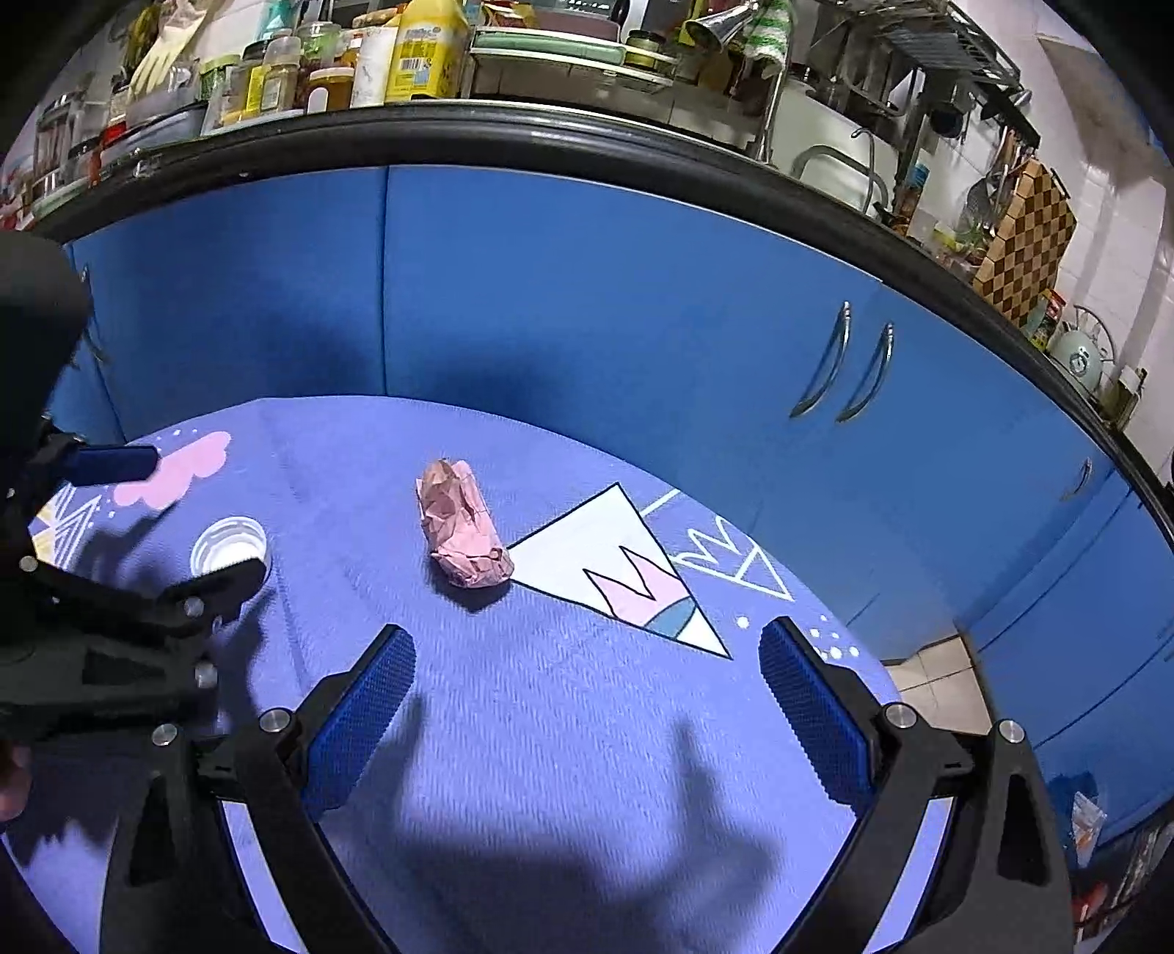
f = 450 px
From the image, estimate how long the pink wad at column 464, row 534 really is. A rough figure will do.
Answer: 51 millimeters
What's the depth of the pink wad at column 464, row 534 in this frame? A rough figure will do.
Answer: 168 millimeters
